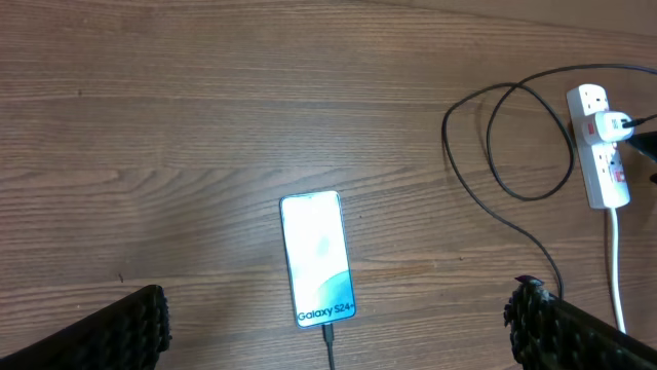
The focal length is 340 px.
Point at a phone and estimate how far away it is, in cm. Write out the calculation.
Location: (311, 211)
Edges: (308, 195), (327, 322)
Apparent size = √((327 - 308)² + (322 - 195)²) = 128 px
Actual size ≈ 15.5 cm
Distance from the camera = focal length × actual size / apparent size = 340 × 15.5 / 128 = 41.2 cm
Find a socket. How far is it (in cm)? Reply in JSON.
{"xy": [608, 191], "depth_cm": 52.5}
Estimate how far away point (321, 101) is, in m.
0.454
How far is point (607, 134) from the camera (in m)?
0.508
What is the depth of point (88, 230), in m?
0.361
